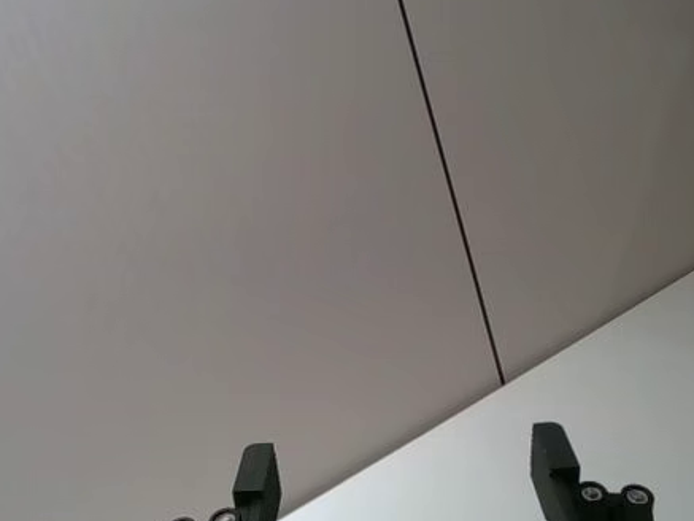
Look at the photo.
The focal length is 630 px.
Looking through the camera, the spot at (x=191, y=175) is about 0.454 m away.
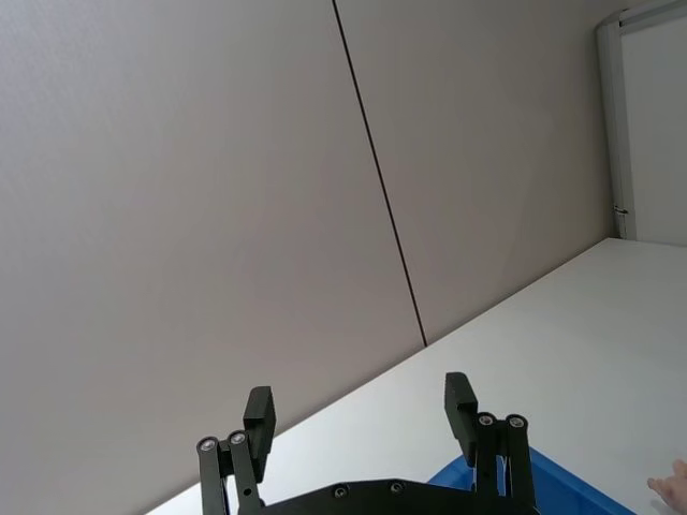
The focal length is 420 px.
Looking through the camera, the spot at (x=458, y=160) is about 0.585 m away.
